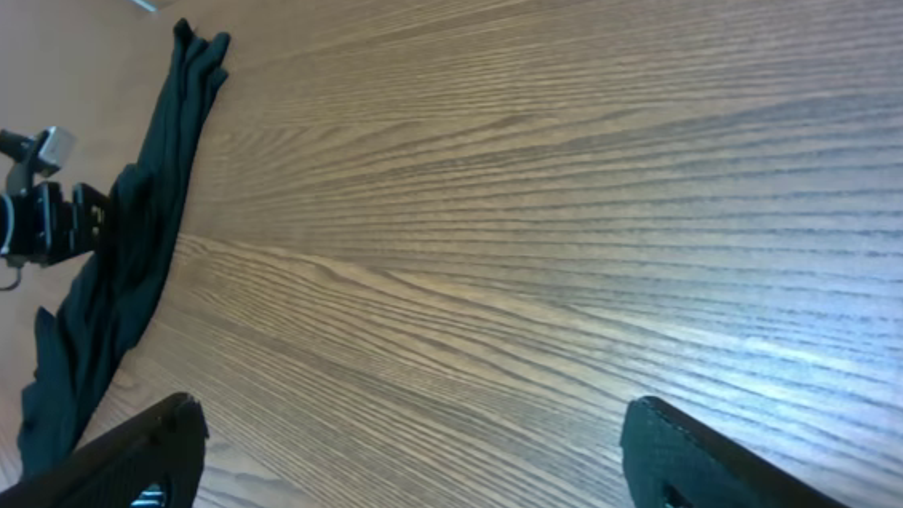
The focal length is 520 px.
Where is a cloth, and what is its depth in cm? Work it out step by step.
Pixel: (88, 336)
Endpoints: (22, 465), (228, 35)
Apparent size = sqrt((228 - 22)^2 + (465 - 35)^2) = 477 px
Real size ≈ 58.2 cm
Distance = focal length * real size / apparent size = 520 * 58.2 / 477 = 63.4 cm
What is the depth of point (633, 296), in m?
0.267
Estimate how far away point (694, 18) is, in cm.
29.5
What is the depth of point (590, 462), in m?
0.253
